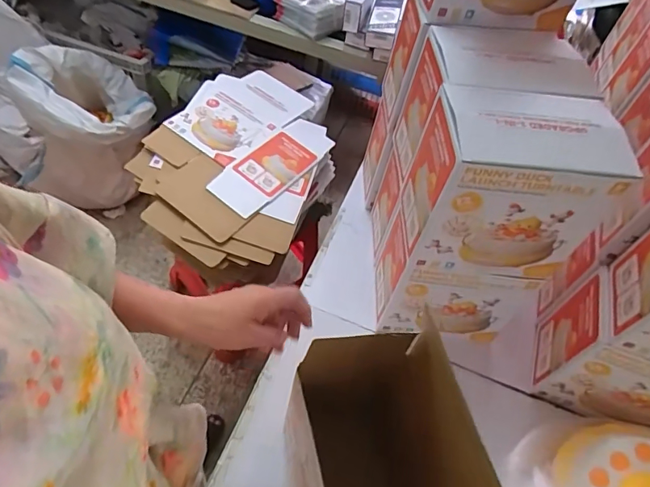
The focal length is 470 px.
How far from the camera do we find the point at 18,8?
1.691 meters

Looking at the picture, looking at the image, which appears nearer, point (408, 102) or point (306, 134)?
point (408, 102)

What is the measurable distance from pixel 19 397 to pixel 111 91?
169.2cm

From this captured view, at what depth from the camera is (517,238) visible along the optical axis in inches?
22.41

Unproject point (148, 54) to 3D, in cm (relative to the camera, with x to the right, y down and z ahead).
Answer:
(-64.9, -69.9, 171.5)

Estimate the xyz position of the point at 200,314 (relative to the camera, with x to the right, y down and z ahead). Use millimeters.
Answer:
(-121, 69, 454)

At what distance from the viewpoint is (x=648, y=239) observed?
58.4cm

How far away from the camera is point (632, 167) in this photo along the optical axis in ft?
1.617

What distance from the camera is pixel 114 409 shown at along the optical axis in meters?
0.267

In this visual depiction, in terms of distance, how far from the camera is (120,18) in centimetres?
179.5

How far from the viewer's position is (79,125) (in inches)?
57.28

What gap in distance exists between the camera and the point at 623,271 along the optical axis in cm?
62.7

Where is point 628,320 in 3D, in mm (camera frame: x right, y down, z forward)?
(367, 93, 572)

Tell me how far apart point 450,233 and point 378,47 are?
2.940 feet

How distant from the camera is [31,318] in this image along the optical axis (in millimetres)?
241

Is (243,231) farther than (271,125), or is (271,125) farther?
(271,125)

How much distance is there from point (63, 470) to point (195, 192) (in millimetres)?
821

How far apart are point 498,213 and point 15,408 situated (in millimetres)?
476

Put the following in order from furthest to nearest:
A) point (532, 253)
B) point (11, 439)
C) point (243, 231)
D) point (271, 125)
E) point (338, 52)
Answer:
point (338, 52) > point (271, 125) > point (243, 231) > point (532, 253) > point (11, 439)

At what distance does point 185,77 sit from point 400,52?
119.9 centimetres

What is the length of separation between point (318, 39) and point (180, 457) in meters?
1.184

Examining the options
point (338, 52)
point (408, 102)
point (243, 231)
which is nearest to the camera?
point (408, 102)

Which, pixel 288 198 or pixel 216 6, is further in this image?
pixel 216 6
